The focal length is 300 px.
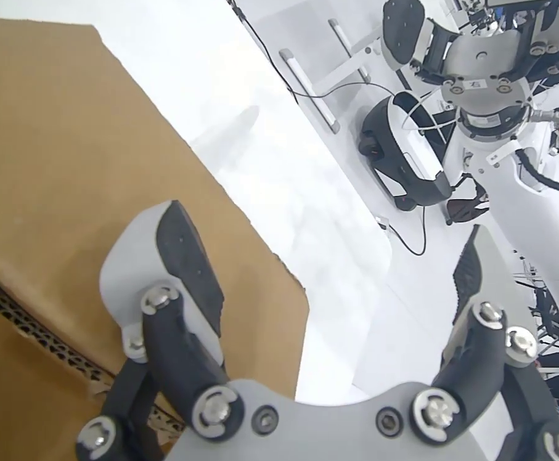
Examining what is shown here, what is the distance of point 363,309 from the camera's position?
0.46 metres

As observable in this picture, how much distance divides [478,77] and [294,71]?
4.666ft

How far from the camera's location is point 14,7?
0.24 meters

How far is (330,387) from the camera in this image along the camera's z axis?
1.258 ft

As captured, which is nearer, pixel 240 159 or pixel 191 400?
pixel 191 400

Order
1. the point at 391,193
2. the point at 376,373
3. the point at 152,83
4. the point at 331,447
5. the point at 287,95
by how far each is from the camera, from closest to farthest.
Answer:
1. the point at 331,447
2. the point at 152,83
3. the point at 287,95
4. the point at 376,373
5. the point at 391,193

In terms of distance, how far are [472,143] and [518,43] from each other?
4.58 inches

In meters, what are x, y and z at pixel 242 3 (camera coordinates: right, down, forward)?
(-0.191, -1.111, 1.391)

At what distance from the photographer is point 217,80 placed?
36.7 cm

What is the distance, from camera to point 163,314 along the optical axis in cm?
8.2

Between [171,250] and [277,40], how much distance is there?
1.71 meters

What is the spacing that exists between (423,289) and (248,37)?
1.92m

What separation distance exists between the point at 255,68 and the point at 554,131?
1.280 feet

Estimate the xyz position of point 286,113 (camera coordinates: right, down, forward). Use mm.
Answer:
(10, -176, 436)

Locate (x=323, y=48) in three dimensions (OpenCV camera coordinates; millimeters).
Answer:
(264, -1137, 1748)

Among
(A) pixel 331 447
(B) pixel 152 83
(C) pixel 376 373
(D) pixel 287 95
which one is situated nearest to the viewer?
(A) pixel 331 447

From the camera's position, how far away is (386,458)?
52 millimetres

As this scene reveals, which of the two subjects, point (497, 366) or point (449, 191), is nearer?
point (497, 366)

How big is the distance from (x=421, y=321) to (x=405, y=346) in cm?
23.6

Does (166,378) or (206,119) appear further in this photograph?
(206,119)

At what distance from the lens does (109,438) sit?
0.07m

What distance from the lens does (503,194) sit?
31.0 cm

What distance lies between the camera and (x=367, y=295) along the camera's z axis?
0.48m
